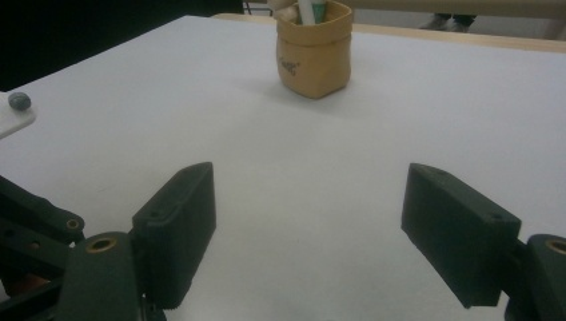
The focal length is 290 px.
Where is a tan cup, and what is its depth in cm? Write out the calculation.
Location: (313, 46)
Edges: (276, 47), (348, 51)
Size in the image = √((348 − 276)² + (51 − 47)²) = 72 px
Real size ≈ 7.4 cm
Depth = focal length × real size ÷ size in the image = 290 × 7.4 ÷ 72 = 29.8 cm
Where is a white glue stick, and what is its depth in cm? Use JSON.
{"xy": [307, 16], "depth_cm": 28.4}
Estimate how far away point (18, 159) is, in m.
0.288
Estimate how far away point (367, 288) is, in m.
0.161
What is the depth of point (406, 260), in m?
0.170
